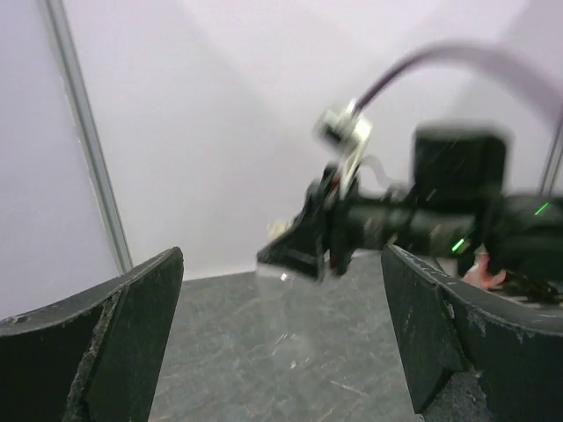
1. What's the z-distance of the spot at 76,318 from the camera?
I'd estimate 7.6 centimeters.
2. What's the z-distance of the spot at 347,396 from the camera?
I'd estimate 57.4 centimeters.
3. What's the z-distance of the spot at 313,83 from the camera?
I'd estimate 78.2 centimeters.
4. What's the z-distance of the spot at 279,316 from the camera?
I'd estimate 75.5 centimeters.
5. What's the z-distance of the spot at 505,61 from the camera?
I'd estimate 84.5 centimeters.
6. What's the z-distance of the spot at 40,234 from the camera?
I'd estimate 51.9 centimeters.
